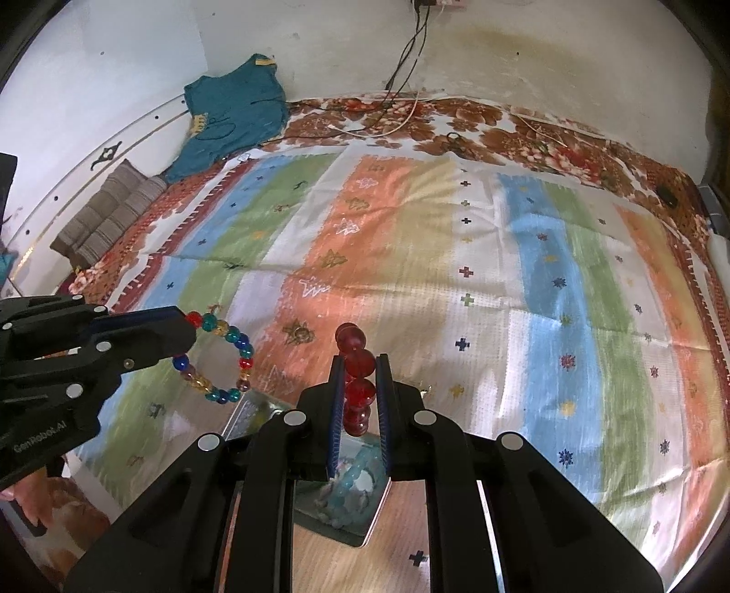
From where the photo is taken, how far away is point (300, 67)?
2.468 feet

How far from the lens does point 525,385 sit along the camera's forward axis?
10.16 inches

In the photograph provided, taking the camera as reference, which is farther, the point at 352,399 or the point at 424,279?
the point at 424,279

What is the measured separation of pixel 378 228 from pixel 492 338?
24.2 cm

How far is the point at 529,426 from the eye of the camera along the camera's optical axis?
0.759ft

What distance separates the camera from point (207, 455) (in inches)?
2.27

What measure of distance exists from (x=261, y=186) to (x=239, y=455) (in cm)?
59.8

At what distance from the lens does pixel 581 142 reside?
55.6 cm

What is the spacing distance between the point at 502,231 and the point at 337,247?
0.264 m

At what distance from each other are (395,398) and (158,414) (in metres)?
0.327

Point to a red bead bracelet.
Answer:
[354, 342]

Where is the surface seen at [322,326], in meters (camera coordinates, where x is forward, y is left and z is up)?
(0.334, 0.050, -0.033)

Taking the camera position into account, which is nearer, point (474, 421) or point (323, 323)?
point (474, 421)

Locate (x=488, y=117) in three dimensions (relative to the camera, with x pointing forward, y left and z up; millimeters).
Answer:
(646, -367, 537)

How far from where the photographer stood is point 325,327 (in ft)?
1.095

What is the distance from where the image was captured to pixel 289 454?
0.214 feet

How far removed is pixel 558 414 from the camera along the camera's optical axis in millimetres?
232

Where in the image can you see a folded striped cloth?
(106, 211)

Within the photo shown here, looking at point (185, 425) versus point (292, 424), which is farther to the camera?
point (185, 425)
